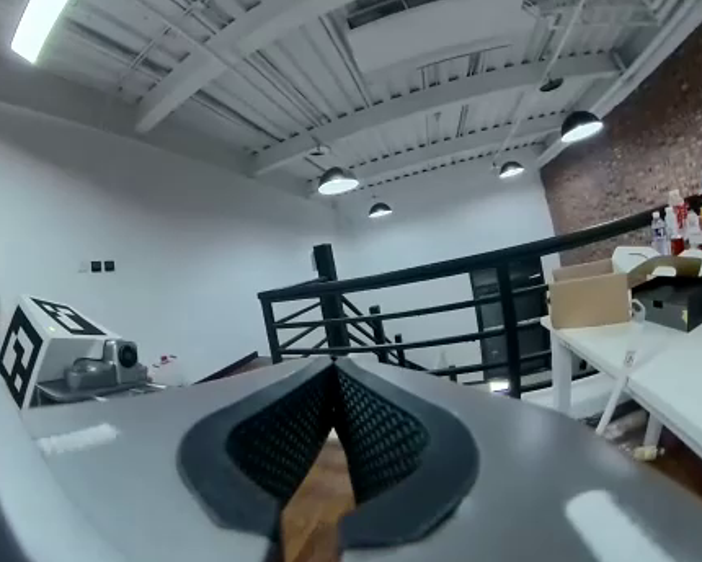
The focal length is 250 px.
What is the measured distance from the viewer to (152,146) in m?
1.882

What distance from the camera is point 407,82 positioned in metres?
2.324

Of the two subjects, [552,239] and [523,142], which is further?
[523,142]

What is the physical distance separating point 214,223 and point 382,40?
270.8 centimetres

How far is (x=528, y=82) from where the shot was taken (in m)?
2.041

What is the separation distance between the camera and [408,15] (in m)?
1.113

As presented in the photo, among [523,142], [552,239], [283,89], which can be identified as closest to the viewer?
[552,239]

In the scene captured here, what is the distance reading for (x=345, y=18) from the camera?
1333 mm

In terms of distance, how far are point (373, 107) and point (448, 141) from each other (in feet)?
7.344

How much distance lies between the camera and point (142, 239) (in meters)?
1.909

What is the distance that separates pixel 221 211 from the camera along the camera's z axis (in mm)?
2880

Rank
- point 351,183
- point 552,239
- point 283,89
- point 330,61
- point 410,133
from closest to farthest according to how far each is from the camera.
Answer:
point 552,239 → point 330,61 → point 283,89 → point 351,183 → point 410,133

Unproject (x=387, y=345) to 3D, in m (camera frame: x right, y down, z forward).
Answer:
(0.209, 0.371, 1.413)

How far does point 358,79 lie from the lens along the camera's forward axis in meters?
2.146

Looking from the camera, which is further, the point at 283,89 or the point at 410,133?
the point at 410,133

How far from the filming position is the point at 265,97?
210.8 cm

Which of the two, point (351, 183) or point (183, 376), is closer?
point (183, 376)

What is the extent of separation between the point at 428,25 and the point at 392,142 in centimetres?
284.3

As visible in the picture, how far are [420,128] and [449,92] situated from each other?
122.1cm

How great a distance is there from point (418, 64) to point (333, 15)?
87.1 centimetres

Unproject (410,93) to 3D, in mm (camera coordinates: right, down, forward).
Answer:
(793, -2324, 2523)

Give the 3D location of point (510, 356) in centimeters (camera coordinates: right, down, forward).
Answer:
(83.5, 42.4, 119.3)

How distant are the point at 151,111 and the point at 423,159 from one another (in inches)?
176.34
